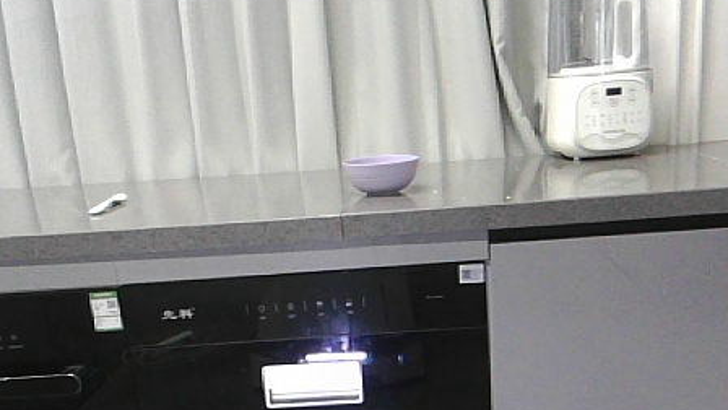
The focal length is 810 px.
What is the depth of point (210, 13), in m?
1.762
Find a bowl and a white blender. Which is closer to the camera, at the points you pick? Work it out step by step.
Bowl: pixel (379, 174), depth ≈ 135.3 cm
White blender: pixel (600, 75), depth ≈ 158.9 cm
Compare the depths: 135.3 < 158.9
Closer to the camera: bowl
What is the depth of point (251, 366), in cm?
133.7
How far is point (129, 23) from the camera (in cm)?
175.9
